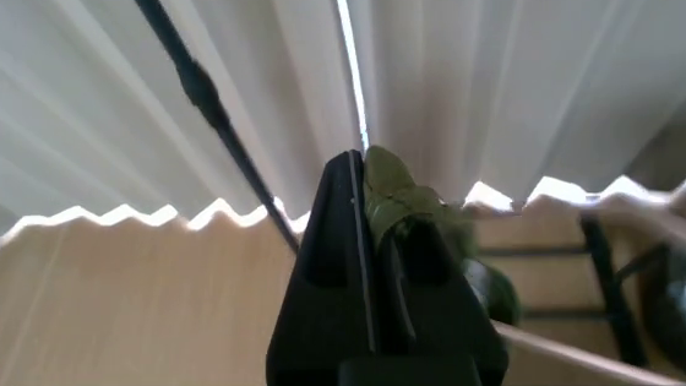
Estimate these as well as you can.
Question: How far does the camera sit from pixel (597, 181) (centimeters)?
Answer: Maybe 98.5 cm.

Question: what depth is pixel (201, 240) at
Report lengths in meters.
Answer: The camera is 1.305 m from pixel (201, 240).

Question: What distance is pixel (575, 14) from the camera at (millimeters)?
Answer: Somewhere near 592 mm.

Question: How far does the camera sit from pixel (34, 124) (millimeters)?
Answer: Around 889 mm.

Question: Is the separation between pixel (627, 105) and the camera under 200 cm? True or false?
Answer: true

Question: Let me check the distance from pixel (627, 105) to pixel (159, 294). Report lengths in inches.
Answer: ~51.4 in

